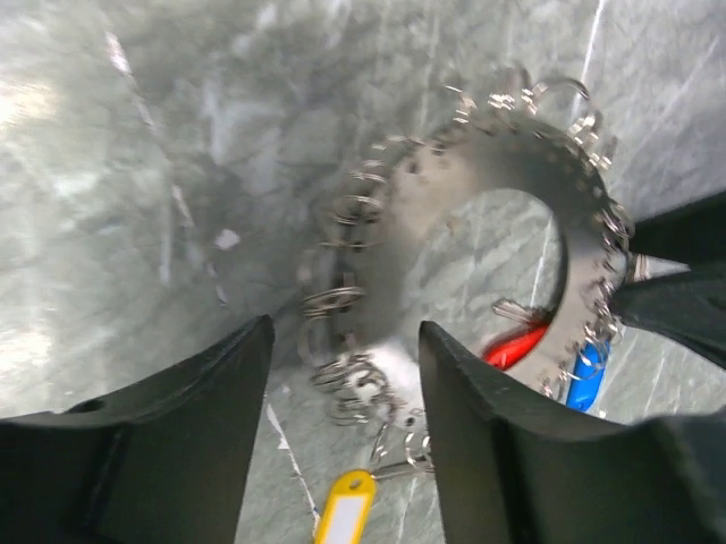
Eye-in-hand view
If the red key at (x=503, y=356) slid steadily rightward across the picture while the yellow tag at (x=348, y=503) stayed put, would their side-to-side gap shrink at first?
No

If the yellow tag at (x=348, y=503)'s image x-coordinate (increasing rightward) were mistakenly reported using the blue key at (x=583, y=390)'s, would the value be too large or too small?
Too large

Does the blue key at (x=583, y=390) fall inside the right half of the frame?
Yes

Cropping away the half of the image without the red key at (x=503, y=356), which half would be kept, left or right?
Right

